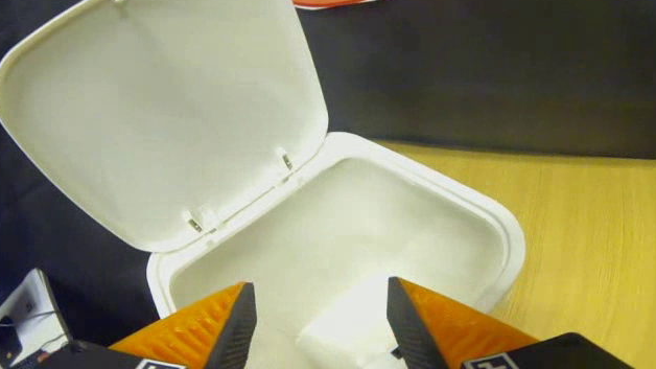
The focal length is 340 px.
Q: Guess how far pixel 371,87 is from the lens.
[A] 89.9 cm
[B] 49.6 cm
A: [B] 49.6 cm
Q: If I drew a straight line from pixel 230,304 to pixel 371,87, how long would it be?
[A] 44.4 cm
[B] 23.3 cm
A: [A] 44.4 cm
Q: Camera-wise, pixel 411,295 or pixel 373,6, which is closer?
[A] pixel 411,295
[B] pixel 373,6
A: [A] pixel 411,295
Q: need distance pixel 238,304 to pixel 373,6
[A] 112.1 cm
[B] 24.9 cm
[C] 41.1 cm
[D] 67.9 cm
A: [C] 41.1 cm
Q: hey which is further back, pixel 436,49 or pixel 230,304
[A] pixel 436,49
[B] pixel 230,304
A: [A] pixel 436,49
Q: Check: pixel 224,253 nearer than 40 cm to camera?
[A] No
[B] Yes
A: [B] Yes
